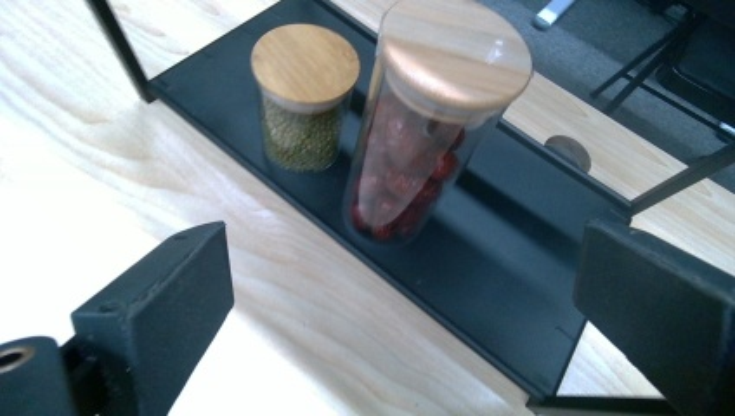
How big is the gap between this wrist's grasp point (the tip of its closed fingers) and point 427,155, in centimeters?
8.8

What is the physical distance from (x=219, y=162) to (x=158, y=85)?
90 mm

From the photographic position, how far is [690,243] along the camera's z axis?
351 millimetres

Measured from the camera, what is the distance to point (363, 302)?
10.95 inches

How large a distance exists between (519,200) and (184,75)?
1.034 feet

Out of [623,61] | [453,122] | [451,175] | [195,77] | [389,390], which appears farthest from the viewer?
[623,61]

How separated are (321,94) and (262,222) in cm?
11.4

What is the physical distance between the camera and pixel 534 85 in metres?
0.408

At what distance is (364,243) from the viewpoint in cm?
29.0

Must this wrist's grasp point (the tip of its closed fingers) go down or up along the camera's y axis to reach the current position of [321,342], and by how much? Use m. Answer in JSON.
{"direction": "down", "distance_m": 0.086}

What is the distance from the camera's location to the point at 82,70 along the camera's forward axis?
32.5 cm

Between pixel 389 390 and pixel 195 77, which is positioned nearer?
pixel 389 390

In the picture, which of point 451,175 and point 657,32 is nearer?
point 451,175

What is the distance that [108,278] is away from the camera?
256 millimetres

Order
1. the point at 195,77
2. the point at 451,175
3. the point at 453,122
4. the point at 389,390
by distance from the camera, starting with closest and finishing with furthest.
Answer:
the point at 453,122
the point at 451,175
the point at 389,390
the point at 195,77

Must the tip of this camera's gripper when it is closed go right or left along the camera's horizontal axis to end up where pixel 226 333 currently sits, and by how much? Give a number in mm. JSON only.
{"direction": "left", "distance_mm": 104}

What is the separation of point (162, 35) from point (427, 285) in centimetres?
33.6

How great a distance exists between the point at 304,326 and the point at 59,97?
278 mm

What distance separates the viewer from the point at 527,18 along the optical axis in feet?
5.557

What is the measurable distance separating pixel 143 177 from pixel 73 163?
0.172 ft

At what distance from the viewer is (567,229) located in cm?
32.8

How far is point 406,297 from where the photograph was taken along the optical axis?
0.920 feet

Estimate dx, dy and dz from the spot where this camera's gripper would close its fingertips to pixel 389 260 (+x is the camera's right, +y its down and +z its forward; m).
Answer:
(0.008, 0.034, 0.175)

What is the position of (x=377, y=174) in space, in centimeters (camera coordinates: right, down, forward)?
(0.6, -2.0, 22.6)

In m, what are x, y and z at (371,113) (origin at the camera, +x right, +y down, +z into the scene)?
(0.003, -0.049, 0.197)

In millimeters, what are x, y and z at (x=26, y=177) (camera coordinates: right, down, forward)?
(-252, -22, 277)

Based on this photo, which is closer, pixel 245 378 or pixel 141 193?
pixel 245 378
